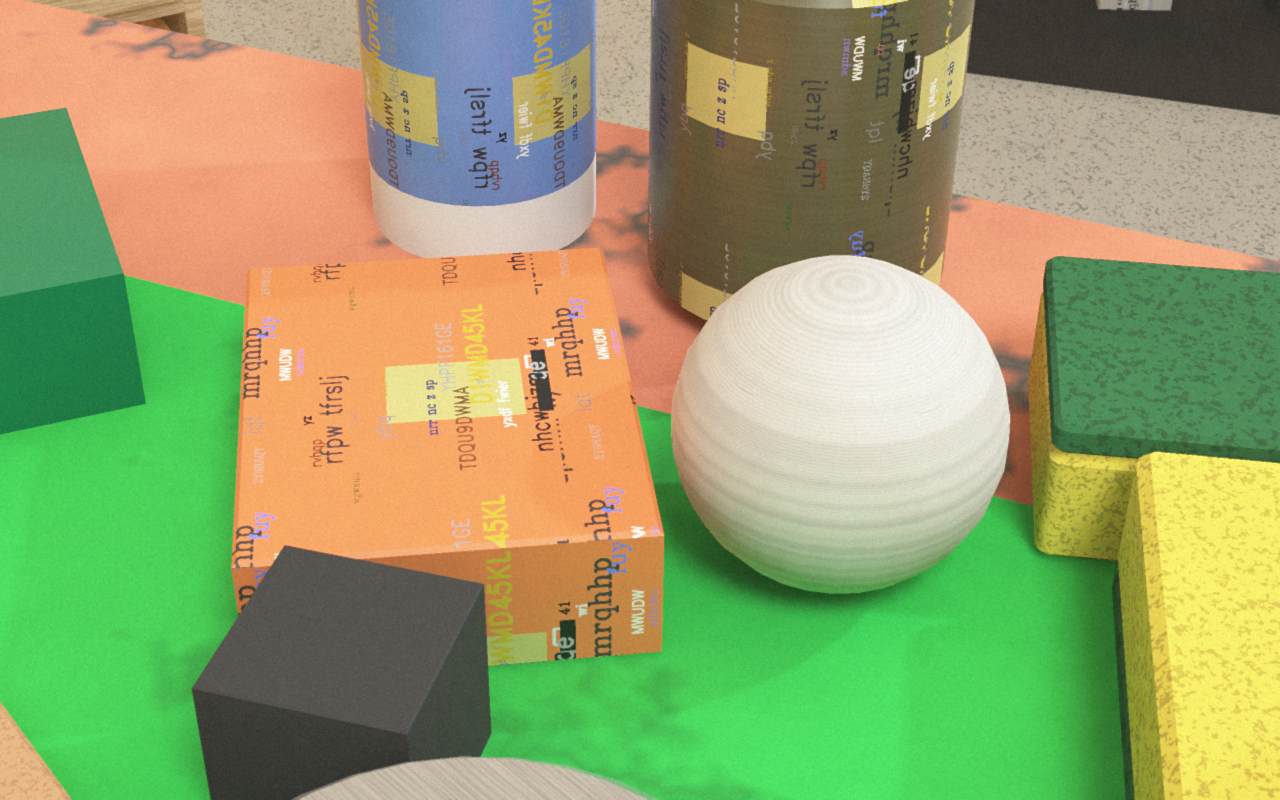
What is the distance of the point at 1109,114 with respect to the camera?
2015 millimetres

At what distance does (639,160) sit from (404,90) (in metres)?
0.08

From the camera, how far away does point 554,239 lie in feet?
1.44

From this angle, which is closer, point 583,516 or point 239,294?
point 583,516

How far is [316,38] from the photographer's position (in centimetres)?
213.5

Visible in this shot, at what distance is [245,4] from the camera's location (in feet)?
7.22

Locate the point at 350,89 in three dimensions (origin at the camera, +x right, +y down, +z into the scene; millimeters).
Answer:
(-72, -77, 499)

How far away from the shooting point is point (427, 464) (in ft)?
1.09

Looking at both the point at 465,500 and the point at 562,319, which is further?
the point at 562,319

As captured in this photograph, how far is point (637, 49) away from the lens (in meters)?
2.12

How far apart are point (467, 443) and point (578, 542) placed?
0.102 ft

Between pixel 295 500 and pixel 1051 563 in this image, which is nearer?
pixel 295 500

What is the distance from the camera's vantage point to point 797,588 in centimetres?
34.9

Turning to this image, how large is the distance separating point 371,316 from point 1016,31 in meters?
1.88

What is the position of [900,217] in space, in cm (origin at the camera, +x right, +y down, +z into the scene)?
(5.1, -3.6, 39.2)

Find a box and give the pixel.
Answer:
(456, 440)

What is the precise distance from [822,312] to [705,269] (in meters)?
0.09

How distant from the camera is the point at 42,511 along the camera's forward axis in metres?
0.36
